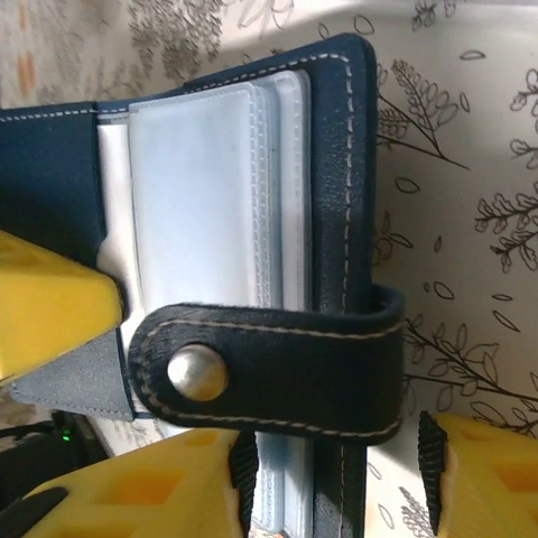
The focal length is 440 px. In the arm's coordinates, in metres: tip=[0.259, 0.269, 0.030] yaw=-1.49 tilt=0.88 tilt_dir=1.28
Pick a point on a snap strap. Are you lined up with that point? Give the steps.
Snap strap: pixel (268, 376)
Going straight down, the gripper lands at: (338, 435)
Gap right in the image ≈ 0.014 m (measured parallel to the ground, though from here the point appears left of the landing spot)
Gap up in the image ≈ 0.025 m
Image right, in the arm's axes = (cos(yaw), sin(yaw)) = (cos(-1.49), sin(-1.49)) = (0.081, -0.997)
Image up, in the arm's axes = (-sin(yaw), cos(yaw)) = (0.997, 0.081)
Move = gap right × image right + gap up × image up = 0.014 × (0.081, -0.997) + 0.025 × (0.997, 0.081) = (0.026, -0.012) m
Goal = tip + move = (0.259, 0.269) + (0.026, -0.012) = (0.285, 0.257) m
Distance to move = √(0.026² + (-0.012)²) = 0.029 m
Lined up (within 0.02 m)? 0.029 ≥ 0.02, so no
